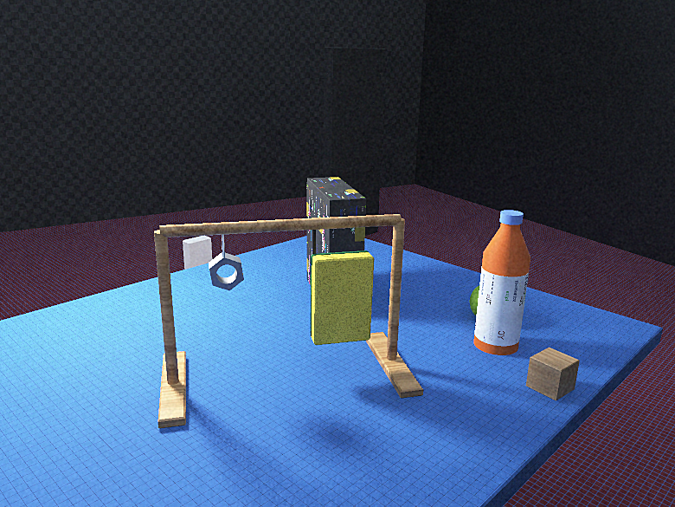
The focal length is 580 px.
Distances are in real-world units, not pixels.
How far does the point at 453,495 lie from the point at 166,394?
353 mm

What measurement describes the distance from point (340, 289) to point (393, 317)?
0.096 metres

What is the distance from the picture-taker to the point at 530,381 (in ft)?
2.450

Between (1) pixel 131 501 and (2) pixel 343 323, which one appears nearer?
(1) pixel 131 501

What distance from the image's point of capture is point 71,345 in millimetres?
834

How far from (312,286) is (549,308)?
1.578 feet

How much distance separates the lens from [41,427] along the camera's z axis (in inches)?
25.68

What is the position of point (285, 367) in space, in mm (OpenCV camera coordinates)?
(-72, 155, 788)

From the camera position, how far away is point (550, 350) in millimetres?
756

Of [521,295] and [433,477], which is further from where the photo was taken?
[521,295]

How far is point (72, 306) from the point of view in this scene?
96.0 cm

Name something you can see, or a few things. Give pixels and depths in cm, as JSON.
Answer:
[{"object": "sponge", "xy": [341, 296], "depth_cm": 71.6}, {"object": "bottle", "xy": [503, 288], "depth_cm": 79.7}, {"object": "cube", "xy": [552, 373], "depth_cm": 71.8}, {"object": "nut", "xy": [226, 281], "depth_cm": 70.8}]

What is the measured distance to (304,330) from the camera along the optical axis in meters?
0.892

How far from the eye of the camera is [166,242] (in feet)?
2.175

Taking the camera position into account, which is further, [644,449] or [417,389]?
[644,449]

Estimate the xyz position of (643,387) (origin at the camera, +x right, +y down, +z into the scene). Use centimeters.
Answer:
(103.5, 45.4, 195.2)

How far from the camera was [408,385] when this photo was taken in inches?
28.68

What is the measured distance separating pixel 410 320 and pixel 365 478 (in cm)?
38.1
